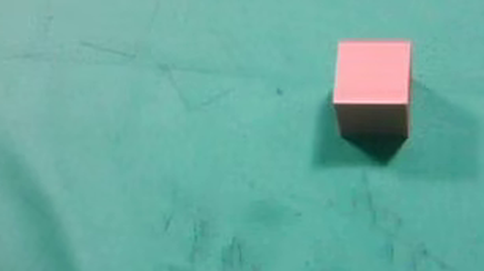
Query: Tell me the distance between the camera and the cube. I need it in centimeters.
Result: Depth: 32.3 centimetres.
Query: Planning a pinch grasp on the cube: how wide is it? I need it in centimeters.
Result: I'd put it at 3.1 centimetres.
